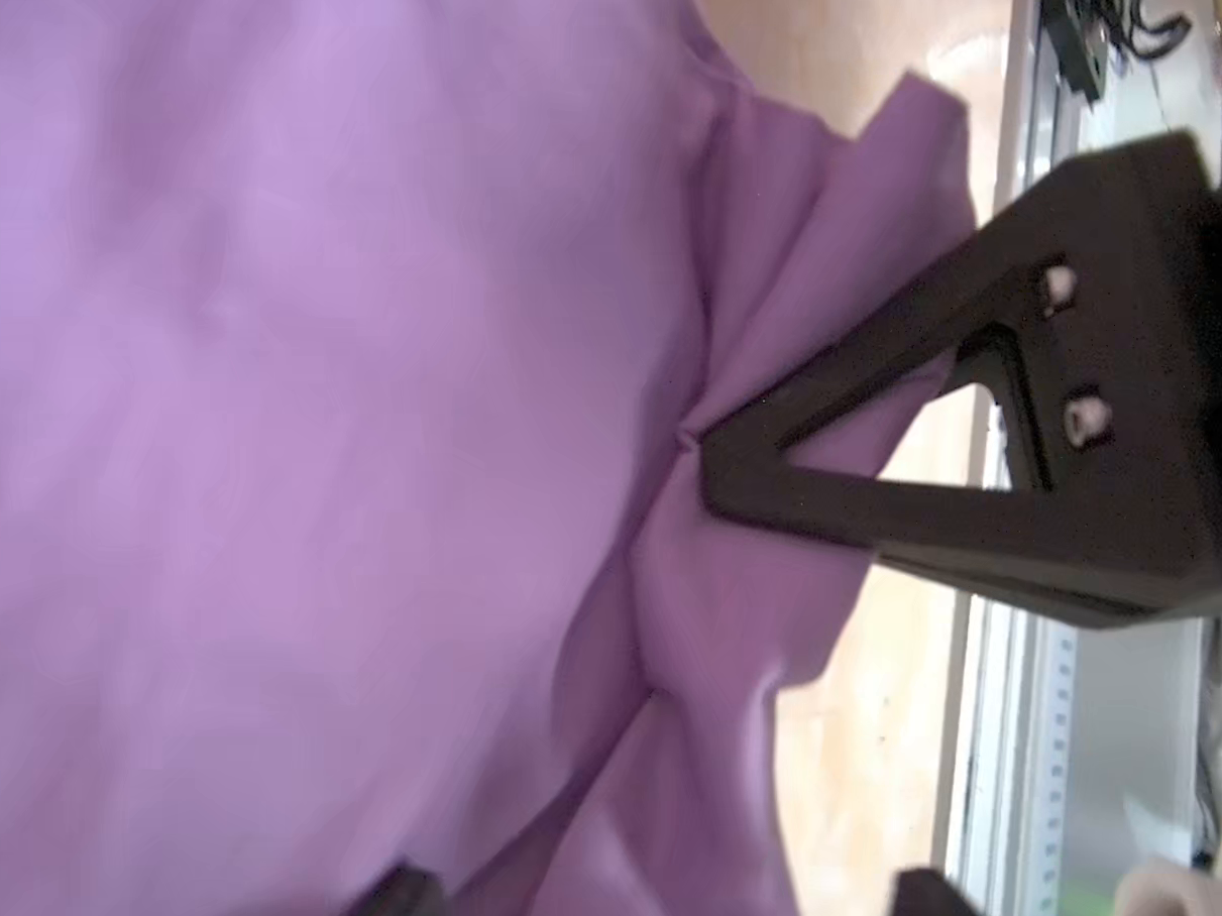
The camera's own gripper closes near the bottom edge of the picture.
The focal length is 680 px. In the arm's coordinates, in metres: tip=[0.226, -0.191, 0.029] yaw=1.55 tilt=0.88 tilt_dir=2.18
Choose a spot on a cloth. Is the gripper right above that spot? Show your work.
Cloth: at (239, 279)
Going straight down, the gripper lands at: (576, 865)
Error right in the image ≈ -0.046 m
Error up in the image ≈ 0.078 m
Image right, in the arm's axes = (cos(yaw), sin(yaw)) = (cos(1.55), sin(1.55)) = (0.021, 1.000)
Image up, in the arm's axes = (-sin(yaw), cos(yaw)) = (-1.000, 0.021)
Move = error right * image right + error up * image up = -0.046 * (0.021, 1.000) + 0.078 * (-1.000, 0.021) = (-0.079, -0.044) m
Goal = tip + move = (0.226, -0.191) + (-0.079, -0.044) = (0.147, -0.235) m
Length of the move = sqrt((-0.079)^2 + (-0.044)^2) = 0.090 m
Lined up (within 0.02 m)? 0.090 >= 0.02, so no
